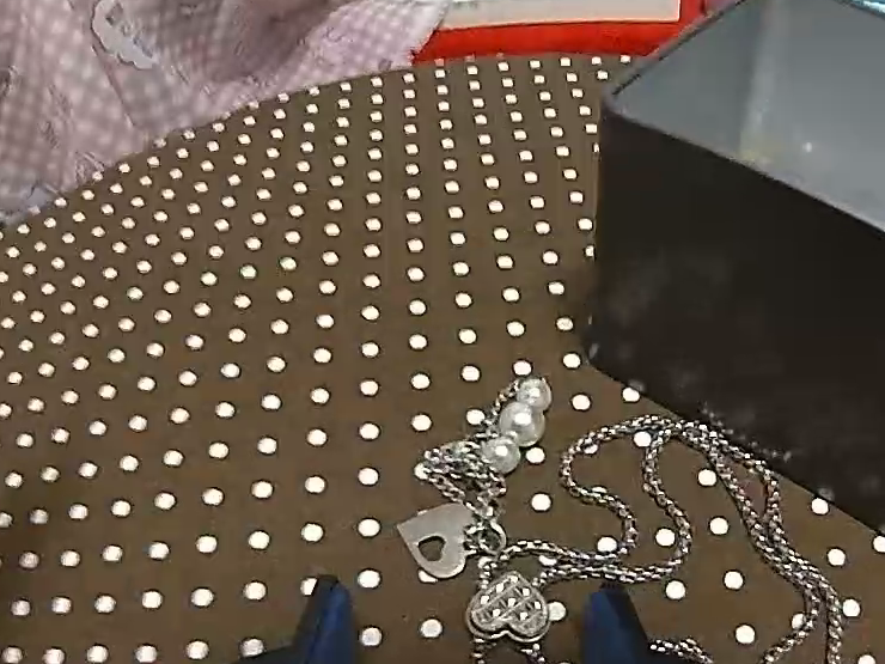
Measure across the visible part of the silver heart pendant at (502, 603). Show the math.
Actual size ≈ 1.4 cm
Edges: (471, 599), (549, 611)
Size in pixels = √((549 − 471)² + (611 − 599)²) = 79 px
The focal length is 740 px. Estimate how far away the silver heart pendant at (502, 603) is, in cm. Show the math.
Distance = focal length × actual size / size in pixels = 740 × 1.4 / 79 = 13.1 cm
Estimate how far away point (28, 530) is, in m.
0.155
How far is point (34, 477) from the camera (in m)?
0.164
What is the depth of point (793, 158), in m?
0.191
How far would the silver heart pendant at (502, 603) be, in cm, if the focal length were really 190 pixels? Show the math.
Distance = focal length × actual size / size in pixels = 190 × 1.4 / 79 = 3.4 cm
